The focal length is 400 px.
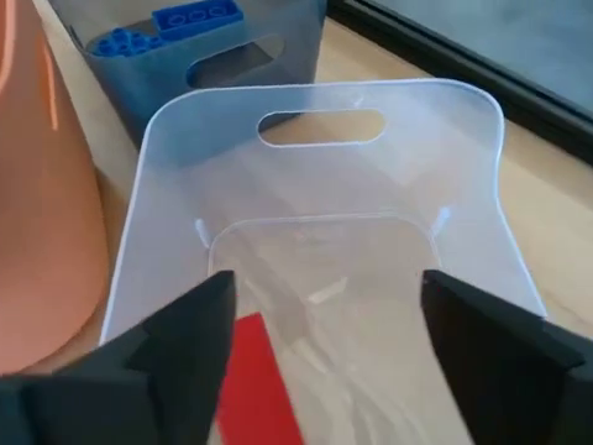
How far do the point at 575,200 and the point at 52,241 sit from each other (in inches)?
10.44

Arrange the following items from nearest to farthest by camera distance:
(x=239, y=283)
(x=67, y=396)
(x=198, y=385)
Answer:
1. (x=67, y=396)
2. (x=198, y=385)
3. (x=239, y=283)

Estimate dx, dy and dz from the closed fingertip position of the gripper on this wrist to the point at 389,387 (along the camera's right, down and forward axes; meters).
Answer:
(0.030, 0.054, 0.064)

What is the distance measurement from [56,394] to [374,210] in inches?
7.91

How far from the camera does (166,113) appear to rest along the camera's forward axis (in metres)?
0.16

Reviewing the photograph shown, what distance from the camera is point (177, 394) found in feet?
0.21

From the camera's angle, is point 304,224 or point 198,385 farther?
point 304,224

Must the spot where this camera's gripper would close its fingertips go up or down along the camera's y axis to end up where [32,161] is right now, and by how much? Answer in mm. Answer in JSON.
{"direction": "up", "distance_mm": 36}

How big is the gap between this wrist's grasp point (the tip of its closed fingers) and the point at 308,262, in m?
0.10

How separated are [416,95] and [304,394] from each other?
0.447 ft

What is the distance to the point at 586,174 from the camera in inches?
9.57

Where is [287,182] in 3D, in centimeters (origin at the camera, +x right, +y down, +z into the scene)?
(-0.5, -2.2, 21.5)

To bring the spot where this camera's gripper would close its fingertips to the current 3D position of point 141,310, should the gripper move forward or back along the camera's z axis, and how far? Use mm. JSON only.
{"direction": "forward", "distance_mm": 26}

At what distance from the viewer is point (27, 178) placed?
4.57 inches

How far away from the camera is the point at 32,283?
133 mm

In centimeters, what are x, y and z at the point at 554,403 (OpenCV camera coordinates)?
(3.9, 2.8, 6.1)

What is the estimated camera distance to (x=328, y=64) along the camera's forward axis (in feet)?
1.01

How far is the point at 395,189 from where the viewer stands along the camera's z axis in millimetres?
214

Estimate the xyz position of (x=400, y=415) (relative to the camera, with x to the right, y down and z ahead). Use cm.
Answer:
(4.4, 8.1, 16.7)

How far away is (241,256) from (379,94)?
0.11m

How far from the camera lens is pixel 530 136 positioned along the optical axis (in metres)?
0.26

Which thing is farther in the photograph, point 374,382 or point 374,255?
point 374,255

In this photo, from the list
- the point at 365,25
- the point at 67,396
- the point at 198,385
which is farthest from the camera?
the point at 365,25

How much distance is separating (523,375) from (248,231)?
0.17 metres

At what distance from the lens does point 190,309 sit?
0.256 feet

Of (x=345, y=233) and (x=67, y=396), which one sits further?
(x=345, y=233)

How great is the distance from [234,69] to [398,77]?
145 millimetres
